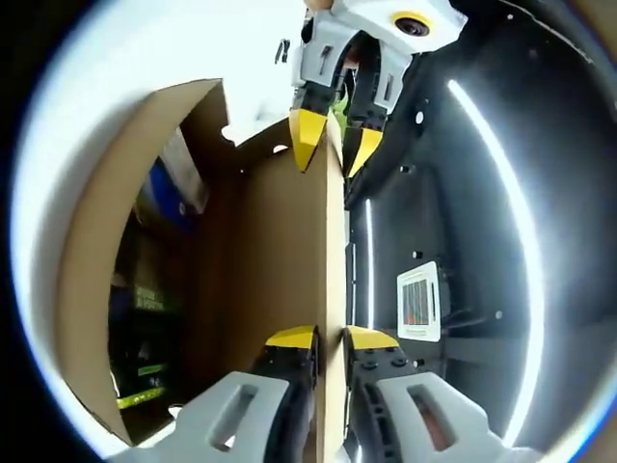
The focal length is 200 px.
Query: Point x=218, y=211 is further than point x=216, y=376 by how much? Answer in millimeters. Answer in a sentence.
Result: Point x=218, y=211 is 74 mm farther back.
Query: What's the depth to point x=328, y=333? Answer in millimeters. Tell me briefly.
Result: Roughly 102 mm from the viewpoint.
Query: Any idea how far point x=328, y=333 is from point x=236, y=349? Answer in millimeters. Answer in a sentence.
Result: That's roughly 103 mm.
Query: Find the depth of point x=270, y=263. Answer in millimeters. Tell me briefly.
Result: Roughly 169 mm from the viewpoint.
